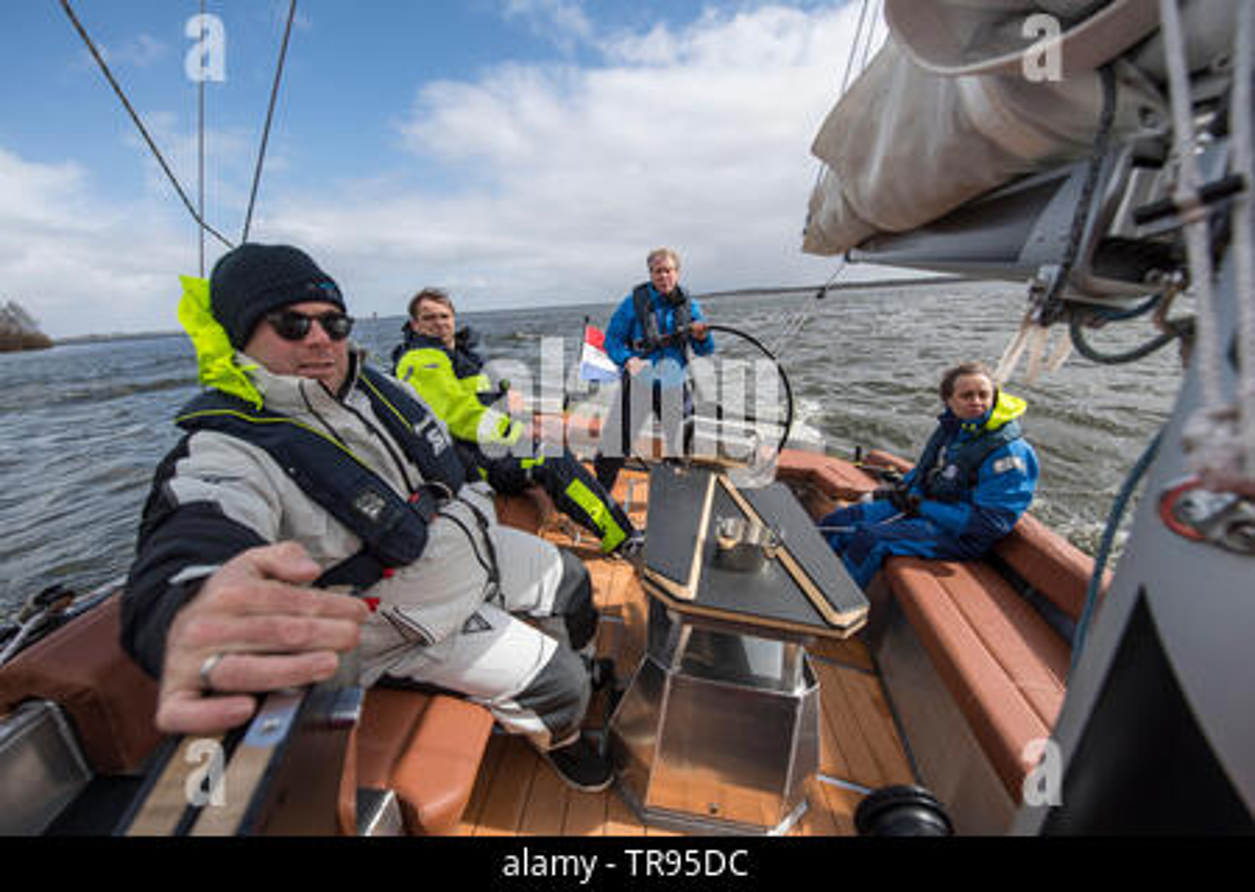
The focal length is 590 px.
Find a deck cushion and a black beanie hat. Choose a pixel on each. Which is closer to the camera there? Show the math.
Deck cushion: at (985, 653), depth ≈ 155.4 cm
Black beanie hat: at (263, 285), depth ≈ 118.7 cm
Depths: 118.7 < 155.4
Closer to the camera: black beanie hat
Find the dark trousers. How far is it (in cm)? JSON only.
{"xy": [556, 486], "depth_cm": 219.1}
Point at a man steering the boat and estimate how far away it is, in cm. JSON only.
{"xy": [336, 528], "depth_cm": 114.9}
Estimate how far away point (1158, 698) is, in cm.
63.0
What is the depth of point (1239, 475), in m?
0.532
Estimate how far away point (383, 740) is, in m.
1.170
